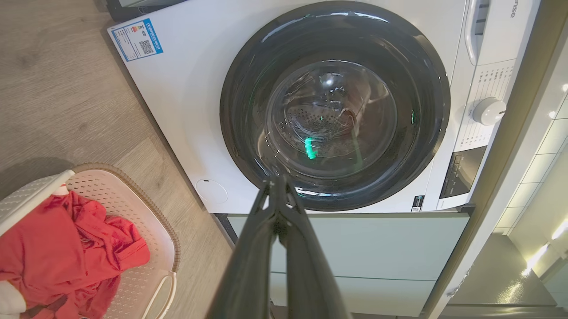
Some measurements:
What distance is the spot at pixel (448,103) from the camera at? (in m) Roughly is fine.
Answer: It's about 0.41 m away.
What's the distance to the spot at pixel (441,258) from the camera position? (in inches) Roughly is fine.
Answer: Maybe 31 in.
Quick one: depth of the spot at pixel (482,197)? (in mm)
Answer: 620 mm.
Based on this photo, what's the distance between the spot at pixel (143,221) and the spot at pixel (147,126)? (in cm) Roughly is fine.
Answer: About 28 cm apart.
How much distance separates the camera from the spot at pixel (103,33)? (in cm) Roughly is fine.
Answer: Roughly 49 cm from the viewpoint.
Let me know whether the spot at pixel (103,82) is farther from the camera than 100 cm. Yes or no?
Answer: no
